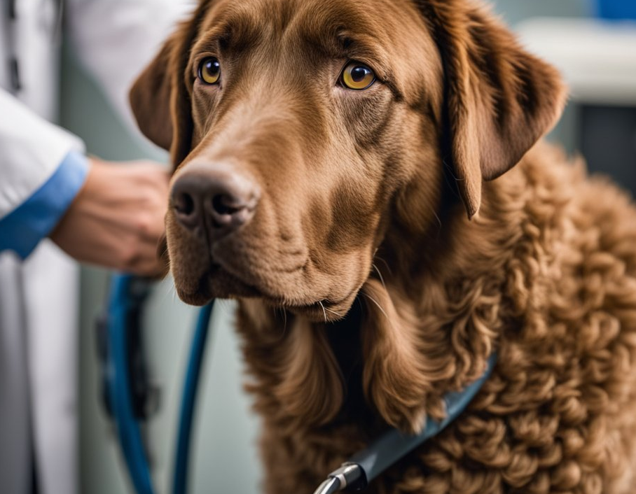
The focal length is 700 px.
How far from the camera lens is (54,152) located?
1157mm

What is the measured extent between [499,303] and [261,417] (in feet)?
1.60

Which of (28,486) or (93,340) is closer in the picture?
(28,486)

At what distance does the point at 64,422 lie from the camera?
5.09ft

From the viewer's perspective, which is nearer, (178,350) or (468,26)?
(468,26)

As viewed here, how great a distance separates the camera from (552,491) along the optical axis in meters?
1.08

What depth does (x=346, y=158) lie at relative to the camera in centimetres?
98

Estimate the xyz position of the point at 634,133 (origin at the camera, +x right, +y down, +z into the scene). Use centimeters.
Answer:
(103, -37, 224)

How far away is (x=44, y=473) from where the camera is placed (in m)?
1.51

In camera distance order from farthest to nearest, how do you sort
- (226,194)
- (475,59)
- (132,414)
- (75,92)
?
(75,92) → (132,414) → (475,59) → (226,194)

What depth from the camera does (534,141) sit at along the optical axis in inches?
41.0

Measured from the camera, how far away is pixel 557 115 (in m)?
1.06

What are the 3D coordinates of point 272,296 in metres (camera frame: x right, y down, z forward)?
(-0.06, 0.06, 0.90)

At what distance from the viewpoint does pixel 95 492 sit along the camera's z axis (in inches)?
91.1

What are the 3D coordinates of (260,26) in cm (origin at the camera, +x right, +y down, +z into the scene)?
(-8, -32, 102)

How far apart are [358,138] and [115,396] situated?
29.0 inches

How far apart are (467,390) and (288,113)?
51cm

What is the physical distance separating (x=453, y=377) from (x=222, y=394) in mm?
1582

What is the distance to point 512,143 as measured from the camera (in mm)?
1044

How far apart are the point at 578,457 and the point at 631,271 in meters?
0.34

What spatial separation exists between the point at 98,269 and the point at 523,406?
60.4 inches

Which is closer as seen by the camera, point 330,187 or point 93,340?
point 330,187

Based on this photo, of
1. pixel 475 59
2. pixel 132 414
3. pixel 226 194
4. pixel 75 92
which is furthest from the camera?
pixel 75 92
